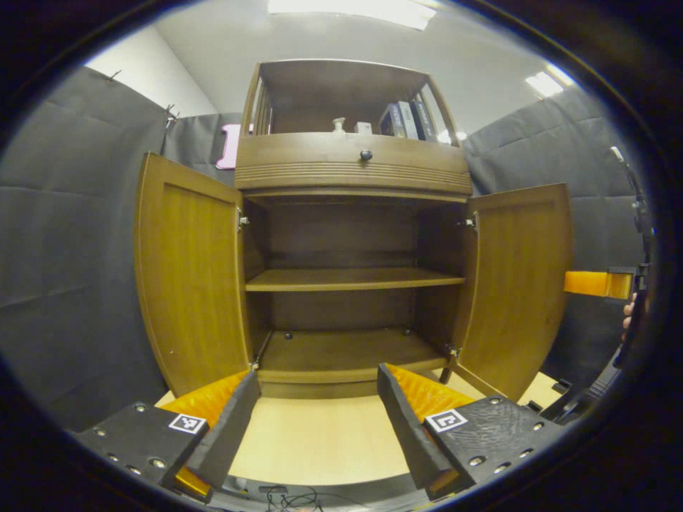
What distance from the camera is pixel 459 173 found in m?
0.440

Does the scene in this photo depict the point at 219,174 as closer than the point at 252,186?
No

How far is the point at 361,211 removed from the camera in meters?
0.715

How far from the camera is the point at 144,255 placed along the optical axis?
0.174 m

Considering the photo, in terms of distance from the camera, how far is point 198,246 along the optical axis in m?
0.287

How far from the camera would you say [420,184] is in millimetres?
432

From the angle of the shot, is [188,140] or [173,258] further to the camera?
[188,140]

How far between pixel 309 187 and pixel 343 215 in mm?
303

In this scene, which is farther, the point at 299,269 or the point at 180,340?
the point at 299,269

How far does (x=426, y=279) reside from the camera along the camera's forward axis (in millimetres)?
474

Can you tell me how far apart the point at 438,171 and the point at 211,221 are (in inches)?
18.15

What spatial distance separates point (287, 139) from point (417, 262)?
0.583m

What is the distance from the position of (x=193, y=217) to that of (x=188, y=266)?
0.079 metres

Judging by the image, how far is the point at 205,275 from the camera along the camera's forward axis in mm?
306

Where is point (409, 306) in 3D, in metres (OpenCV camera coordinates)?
(0.249, 0.203, 0.780)

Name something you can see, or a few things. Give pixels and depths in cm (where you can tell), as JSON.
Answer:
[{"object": "bare inner shelf", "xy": [351, 279]}, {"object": "small bottle", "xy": [339, 125]}, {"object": "light wood floor panel", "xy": [321, 441]}, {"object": "brown wooden shoe cabinet", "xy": [351, 171], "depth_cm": 41.4}]

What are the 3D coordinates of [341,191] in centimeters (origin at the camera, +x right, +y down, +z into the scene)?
(0.3, -14.1, 42.2)

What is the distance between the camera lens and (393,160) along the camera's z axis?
0.423 metres
